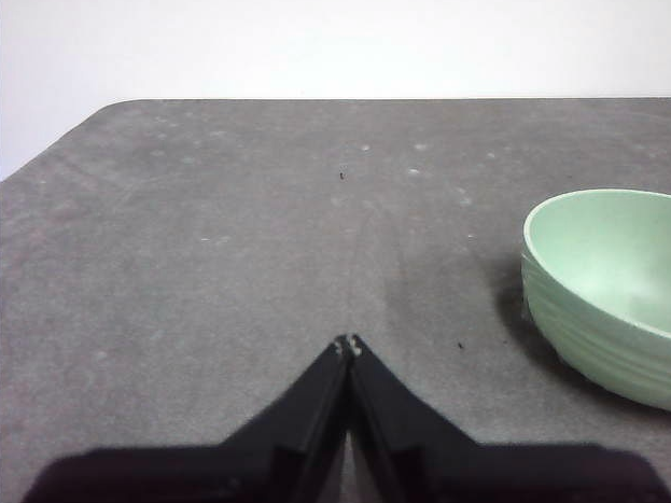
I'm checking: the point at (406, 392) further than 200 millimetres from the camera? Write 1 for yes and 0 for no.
0

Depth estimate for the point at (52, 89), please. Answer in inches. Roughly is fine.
29 inches

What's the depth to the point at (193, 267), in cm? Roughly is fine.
37 centimetres

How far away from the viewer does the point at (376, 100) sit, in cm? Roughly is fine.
73 centimetres

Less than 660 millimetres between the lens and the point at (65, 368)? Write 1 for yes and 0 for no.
1

